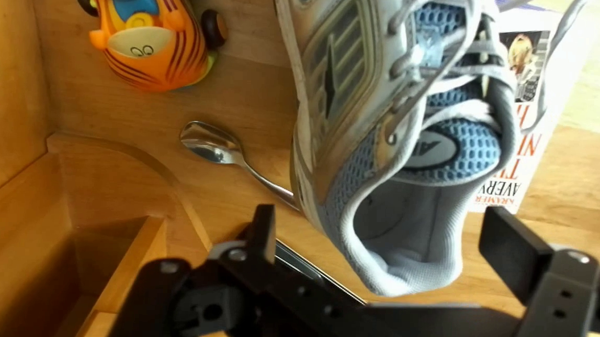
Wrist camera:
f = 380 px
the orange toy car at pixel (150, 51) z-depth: 29 cm
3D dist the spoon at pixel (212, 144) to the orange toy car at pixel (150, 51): 11 cm
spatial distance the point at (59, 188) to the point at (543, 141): 46 cm
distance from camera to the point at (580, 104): 36 cm
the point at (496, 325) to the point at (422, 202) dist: 13 cm
